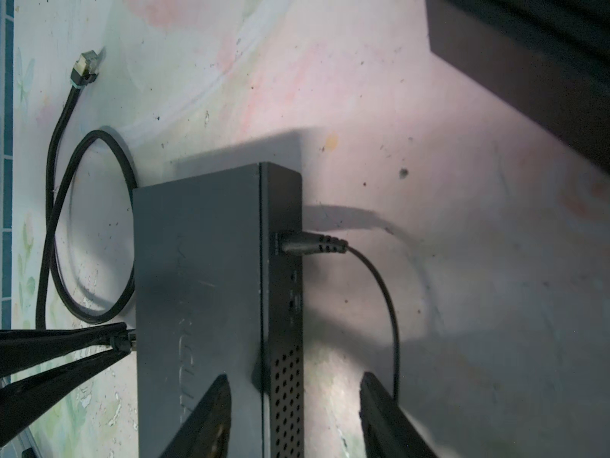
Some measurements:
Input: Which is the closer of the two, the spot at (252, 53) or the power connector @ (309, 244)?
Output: The power connector @ (309, 244).
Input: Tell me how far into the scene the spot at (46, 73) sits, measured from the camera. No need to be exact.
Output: 12 inches.
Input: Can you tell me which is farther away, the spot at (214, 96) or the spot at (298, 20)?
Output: The spot at (214, 96).
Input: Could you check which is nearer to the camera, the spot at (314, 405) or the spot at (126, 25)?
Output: The spot at (314, 405).
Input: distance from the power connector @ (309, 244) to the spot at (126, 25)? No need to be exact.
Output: 9 inches.
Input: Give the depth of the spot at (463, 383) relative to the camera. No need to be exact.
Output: 3 inches.
